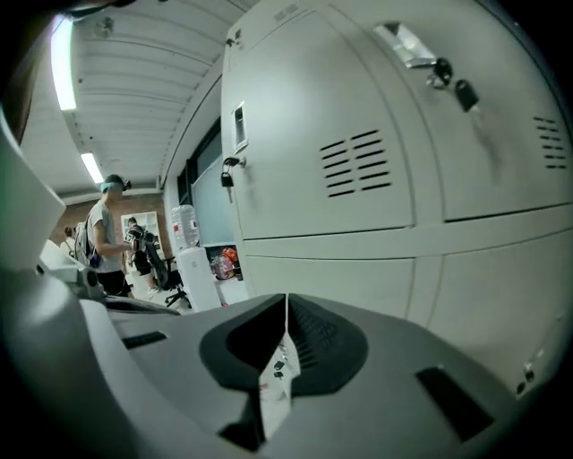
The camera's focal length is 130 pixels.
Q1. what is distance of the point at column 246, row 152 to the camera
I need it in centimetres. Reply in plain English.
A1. Maybe 22 cm.

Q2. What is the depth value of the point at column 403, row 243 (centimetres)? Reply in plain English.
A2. Around 11 cm.

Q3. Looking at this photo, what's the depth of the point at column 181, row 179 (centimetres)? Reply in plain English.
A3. It's 289 cm away.

